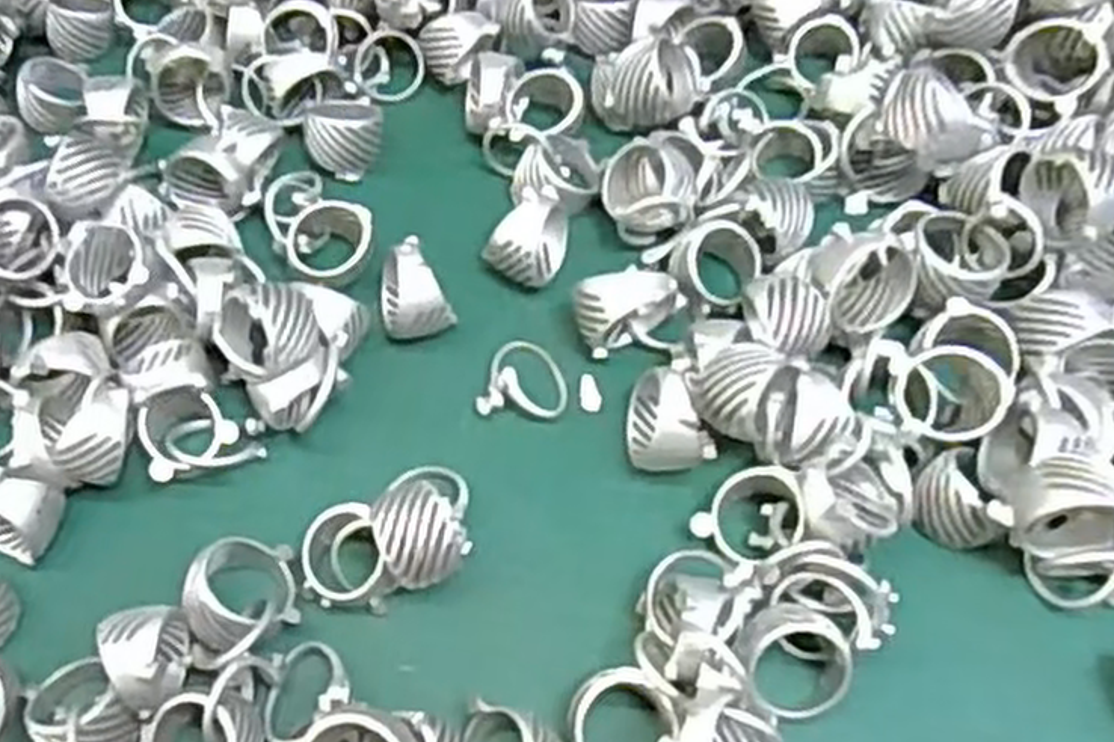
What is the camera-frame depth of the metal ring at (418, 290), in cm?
30.9
